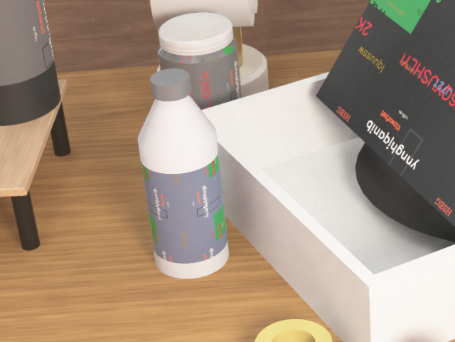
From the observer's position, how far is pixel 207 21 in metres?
1.07

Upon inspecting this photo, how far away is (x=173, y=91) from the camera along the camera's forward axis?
86.0 cm

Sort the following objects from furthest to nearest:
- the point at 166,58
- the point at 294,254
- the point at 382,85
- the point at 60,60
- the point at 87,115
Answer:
1. the point at 60,60
2. the point at 87,115
3. the point at 166,58
4. the point at 382,85
5. the point at 294,254

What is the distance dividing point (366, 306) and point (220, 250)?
17.7 centimetres

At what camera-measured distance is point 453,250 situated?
2.629ft

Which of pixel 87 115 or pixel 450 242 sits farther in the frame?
pixel 87 115

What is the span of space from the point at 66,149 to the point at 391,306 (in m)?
0.44

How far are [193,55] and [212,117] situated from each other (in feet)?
0.22

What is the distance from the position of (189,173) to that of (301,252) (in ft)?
0.34

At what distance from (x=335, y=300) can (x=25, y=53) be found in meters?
0.37

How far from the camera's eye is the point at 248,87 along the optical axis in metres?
1.16

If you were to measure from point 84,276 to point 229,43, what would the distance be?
26.5cm

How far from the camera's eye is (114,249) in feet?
3.20

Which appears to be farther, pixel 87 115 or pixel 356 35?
pixel 87 115

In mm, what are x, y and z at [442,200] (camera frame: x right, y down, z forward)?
(165, 23, 880)

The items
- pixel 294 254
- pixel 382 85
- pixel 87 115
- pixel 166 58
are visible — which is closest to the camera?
pixel 294 254

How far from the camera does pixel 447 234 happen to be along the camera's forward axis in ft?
3.00

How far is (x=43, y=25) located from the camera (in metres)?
1.02

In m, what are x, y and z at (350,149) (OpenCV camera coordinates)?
(0.115, -0.020, 1.078)

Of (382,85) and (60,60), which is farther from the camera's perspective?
(60,60)

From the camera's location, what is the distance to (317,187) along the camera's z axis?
1025 mm

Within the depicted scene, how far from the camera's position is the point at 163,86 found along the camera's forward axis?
0.86m

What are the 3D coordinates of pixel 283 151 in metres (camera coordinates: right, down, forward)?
(0.052, -0.018, 1.063)
